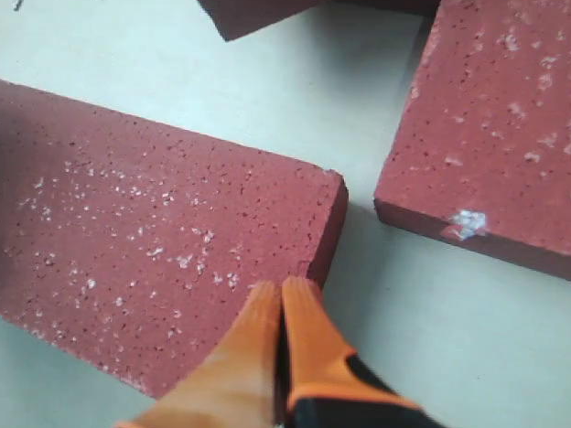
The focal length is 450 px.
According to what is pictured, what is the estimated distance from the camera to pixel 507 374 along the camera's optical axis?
0.21m

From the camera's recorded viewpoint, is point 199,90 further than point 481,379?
Yes

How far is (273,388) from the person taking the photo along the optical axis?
72 millimetres

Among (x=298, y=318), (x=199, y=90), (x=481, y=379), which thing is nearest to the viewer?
(x=298, y=318)

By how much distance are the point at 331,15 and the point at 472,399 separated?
22.0cm

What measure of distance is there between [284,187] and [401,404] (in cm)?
13.9

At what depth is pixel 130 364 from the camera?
0.20m

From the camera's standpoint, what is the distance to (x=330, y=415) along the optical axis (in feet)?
0.21

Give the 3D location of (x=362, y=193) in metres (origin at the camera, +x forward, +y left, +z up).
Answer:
(0.241, -0.041, 0.011)

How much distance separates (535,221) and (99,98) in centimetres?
26.7

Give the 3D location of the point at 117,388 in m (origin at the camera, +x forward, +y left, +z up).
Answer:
(0.252, 0.091, -0.095)

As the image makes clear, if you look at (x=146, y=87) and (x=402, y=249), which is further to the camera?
(x=146, y=87)

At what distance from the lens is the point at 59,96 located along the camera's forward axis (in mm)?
241

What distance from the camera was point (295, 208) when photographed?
0.20m

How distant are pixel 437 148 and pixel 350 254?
0.237 feet

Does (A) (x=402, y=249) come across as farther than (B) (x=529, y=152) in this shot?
Yes

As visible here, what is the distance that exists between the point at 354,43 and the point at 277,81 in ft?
0.17

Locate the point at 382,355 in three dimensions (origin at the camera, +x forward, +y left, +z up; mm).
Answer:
(221, -47, -68)

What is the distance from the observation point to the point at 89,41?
1.034ft

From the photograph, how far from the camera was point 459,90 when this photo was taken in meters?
0.20

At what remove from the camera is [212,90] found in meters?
0.28

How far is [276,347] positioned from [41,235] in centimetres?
17.8

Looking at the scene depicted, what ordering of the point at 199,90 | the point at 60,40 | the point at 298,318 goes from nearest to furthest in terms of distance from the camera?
1. the point at 298,318
2. the point at 199,90
3. the point at 60,40
